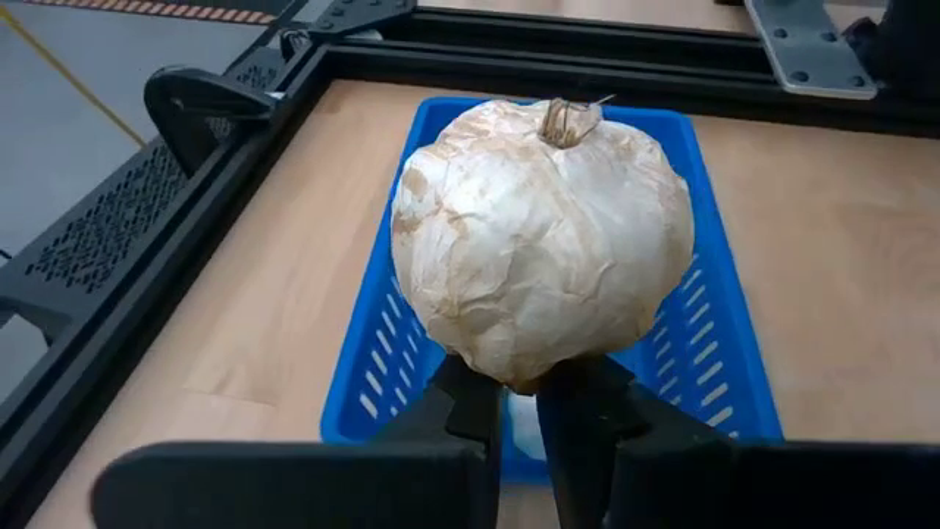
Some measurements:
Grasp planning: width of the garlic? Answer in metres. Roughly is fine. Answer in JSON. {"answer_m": 0.04}
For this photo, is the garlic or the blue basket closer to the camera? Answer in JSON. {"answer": "garlic"}
